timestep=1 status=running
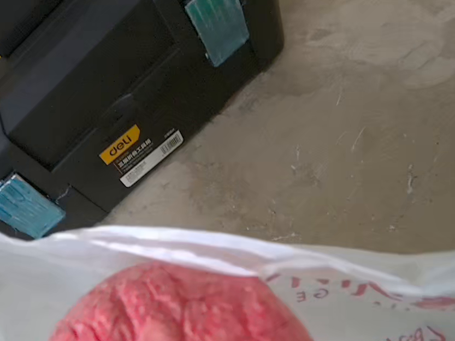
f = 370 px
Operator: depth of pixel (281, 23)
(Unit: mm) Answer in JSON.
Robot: {"answer_mm": 439}
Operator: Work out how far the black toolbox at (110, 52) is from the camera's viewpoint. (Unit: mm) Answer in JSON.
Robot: {"answer_mm": 320}
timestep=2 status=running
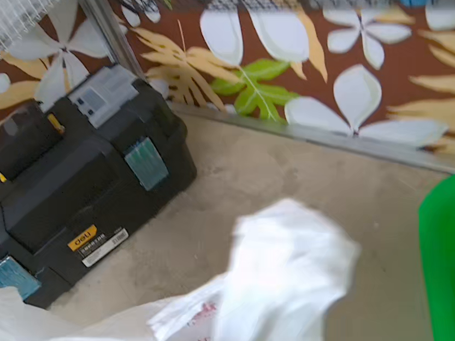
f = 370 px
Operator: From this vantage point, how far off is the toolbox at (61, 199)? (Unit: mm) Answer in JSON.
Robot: {"answer_mm": 482}
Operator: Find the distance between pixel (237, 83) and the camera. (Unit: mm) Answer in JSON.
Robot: {"answer_mm": 690}
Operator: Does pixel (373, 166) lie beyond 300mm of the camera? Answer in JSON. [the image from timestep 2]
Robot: {"answer": true}
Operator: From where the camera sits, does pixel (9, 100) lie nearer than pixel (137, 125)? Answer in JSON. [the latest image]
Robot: {"answer": false}
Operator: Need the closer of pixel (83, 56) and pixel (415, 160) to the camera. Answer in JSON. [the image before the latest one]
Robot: {"answer": "pixel (83, 56)"}
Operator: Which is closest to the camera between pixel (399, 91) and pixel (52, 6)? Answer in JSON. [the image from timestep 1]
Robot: {"answer": "pixel (52, 6)"}
